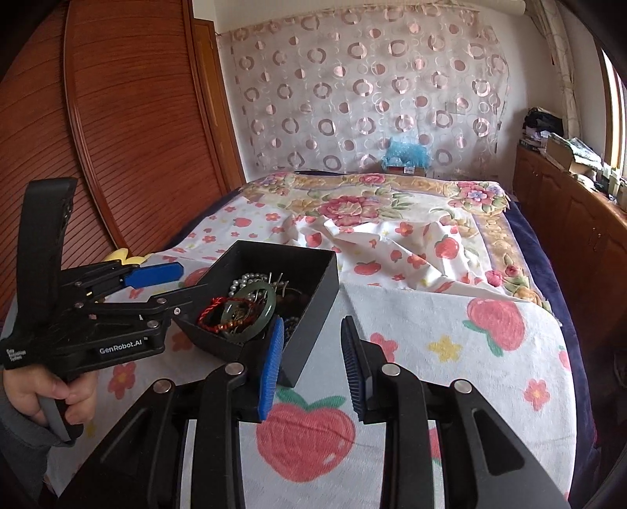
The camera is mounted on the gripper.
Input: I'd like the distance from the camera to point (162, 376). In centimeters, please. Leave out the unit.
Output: 20.6
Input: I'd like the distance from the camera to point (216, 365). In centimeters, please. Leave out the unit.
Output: 21.7
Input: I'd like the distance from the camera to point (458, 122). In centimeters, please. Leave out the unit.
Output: 135.1
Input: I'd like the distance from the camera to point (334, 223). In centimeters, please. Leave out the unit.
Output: 87.9
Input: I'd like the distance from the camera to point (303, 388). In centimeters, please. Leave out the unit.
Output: 19.0
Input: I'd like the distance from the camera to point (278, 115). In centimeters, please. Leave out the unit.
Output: 178.8
